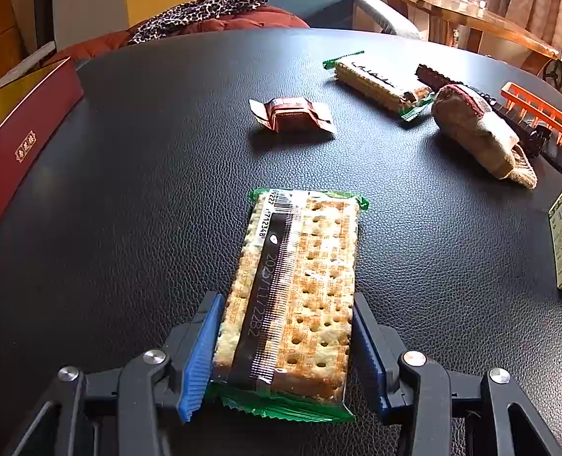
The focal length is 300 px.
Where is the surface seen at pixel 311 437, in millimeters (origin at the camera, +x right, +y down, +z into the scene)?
(11, 80, 94)

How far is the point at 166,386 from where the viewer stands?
0.07 m

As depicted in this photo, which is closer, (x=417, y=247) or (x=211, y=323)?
(x=211, y=323)

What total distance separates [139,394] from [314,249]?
84 millimetres

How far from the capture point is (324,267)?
0.379ft

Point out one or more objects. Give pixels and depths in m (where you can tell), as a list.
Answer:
- black table (136, 152): 0.203 m
- brown candy (291, 115): 0.198 m
- orange comb (551, 121)
- cracker pack (298, 284): 0.112 m
- box (10, 157)

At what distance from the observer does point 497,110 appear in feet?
0.69

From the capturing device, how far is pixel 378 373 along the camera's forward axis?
0.239ft

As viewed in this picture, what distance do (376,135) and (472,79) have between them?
0.762 ft

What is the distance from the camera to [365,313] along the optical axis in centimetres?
10.0

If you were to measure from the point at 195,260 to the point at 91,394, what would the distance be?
9.0 cm

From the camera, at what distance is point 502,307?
4.79 inches

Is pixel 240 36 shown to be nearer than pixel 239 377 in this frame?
No

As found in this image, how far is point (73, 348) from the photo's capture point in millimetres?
113

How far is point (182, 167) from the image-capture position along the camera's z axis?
189 millimetres

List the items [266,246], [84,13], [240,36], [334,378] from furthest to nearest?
[84,13]
[240,36]
[266,246]
[334,378]

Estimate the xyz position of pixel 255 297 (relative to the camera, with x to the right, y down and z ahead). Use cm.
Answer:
(-1.0, 2.6, 11.1)

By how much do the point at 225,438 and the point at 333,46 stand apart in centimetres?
40.6
